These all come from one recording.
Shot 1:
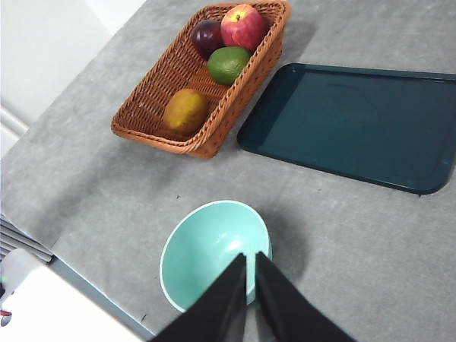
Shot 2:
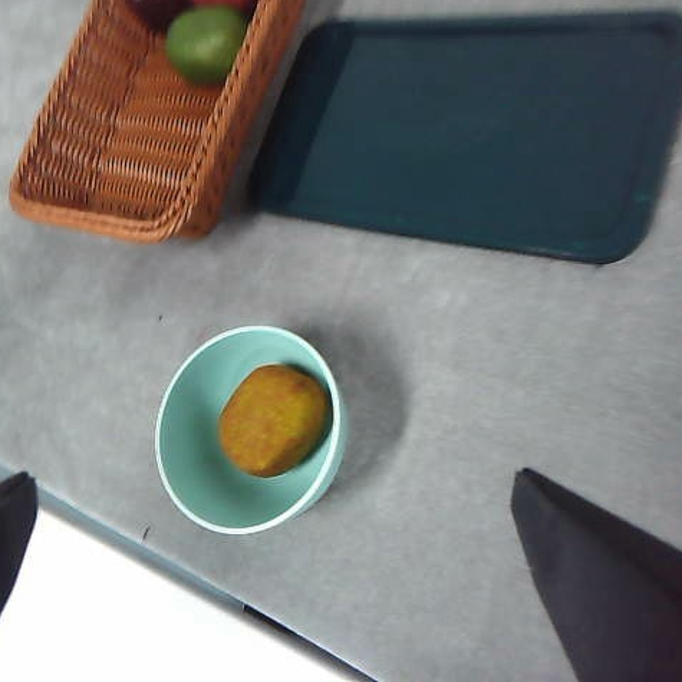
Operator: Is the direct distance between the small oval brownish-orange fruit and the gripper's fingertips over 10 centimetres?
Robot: yes
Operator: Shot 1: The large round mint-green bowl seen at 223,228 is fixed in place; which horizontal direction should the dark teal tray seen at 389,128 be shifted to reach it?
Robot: left
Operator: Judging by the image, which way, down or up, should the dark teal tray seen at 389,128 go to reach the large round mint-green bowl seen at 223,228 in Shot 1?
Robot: down
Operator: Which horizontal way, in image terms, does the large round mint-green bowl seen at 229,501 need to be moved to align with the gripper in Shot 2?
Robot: right
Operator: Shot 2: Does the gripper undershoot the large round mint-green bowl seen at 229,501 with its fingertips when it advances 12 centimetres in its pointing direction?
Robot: yes
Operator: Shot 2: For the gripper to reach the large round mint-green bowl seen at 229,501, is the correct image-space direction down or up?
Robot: down
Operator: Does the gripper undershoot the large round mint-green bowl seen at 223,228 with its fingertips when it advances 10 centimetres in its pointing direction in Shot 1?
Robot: yes
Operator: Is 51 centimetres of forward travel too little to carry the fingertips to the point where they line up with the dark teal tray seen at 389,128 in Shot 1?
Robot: no
